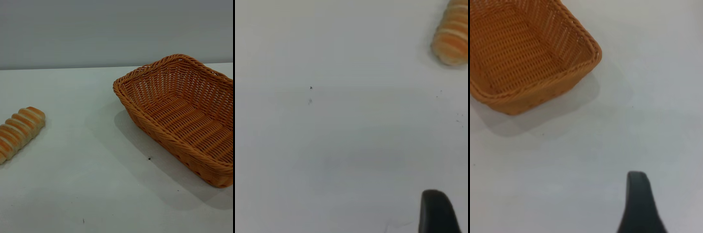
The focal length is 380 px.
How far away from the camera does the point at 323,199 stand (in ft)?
1.441

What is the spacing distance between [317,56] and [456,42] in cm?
18.8

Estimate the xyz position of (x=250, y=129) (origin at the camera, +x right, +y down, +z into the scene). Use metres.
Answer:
(-0.128, 0.017, 0.489)

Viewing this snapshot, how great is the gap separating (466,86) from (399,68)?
9.2 centimetres

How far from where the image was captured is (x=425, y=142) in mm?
468

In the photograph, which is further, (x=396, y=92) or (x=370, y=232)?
(x=396, y=92)

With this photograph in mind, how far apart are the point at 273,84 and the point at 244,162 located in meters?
0.115

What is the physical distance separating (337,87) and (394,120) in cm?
9.2

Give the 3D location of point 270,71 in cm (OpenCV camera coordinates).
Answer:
(-11.2, -6.2, 53.1)

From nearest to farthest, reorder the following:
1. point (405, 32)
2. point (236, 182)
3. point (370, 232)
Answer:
point (370, 232)
point (236, 182)
point (405, 32)

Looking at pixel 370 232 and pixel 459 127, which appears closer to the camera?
pixel 370 232

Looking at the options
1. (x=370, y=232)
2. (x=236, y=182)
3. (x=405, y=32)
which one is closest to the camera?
(x=370, y=232)

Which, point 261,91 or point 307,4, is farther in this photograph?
point 307,4

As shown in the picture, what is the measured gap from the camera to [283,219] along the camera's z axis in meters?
0.431

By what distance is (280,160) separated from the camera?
0.466 meters

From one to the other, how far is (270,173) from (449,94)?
0.817ft

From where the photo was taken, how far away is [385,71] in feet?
1.708

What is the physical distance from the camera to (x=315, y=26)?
1.851ft

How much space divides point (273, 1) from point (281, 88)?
158 millimetres

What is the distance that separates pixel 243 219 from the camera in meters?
0.434

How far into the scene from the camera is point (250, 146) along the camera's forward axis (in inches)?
18.79

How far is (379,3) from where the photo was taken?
0.578 metres

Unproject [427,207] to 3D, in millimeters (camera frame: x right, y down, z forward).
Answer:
(23, 28, 113)
